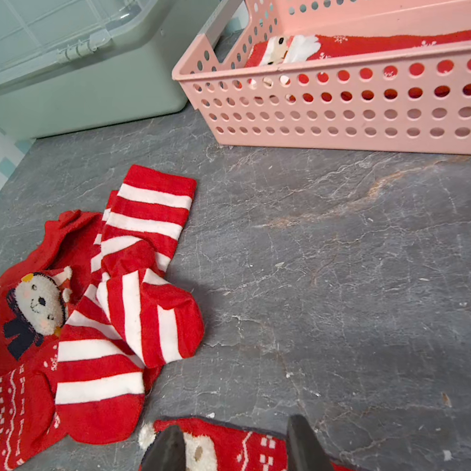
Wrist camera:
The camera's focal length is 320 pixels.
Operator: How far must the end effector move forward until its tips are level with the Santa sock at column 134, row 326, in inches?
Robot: about 5.6 inches
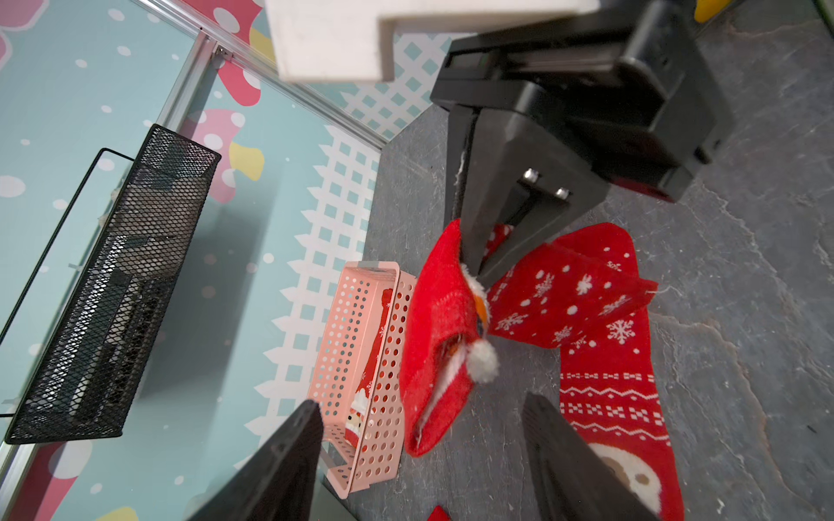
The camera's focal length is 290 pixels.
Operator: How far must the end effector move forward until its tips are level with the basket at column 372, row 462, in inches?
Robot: about 6.7 inches
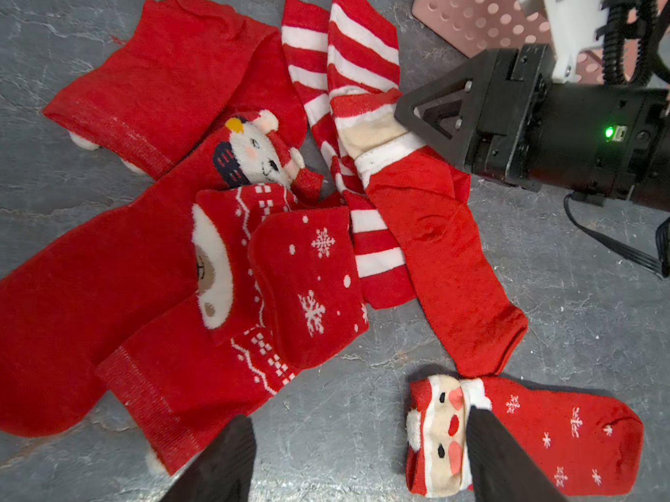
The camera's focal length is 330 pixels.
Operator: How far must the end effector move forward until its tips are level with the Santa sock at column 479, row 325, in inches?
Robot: about 6.5 inches
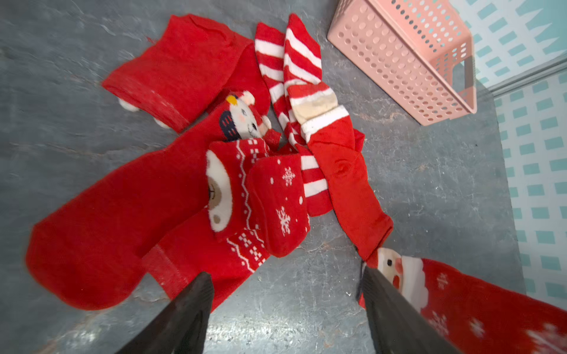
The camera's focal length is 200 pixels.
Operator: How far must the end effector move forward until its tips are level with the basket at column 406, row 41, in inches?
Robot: about 10.4 inches
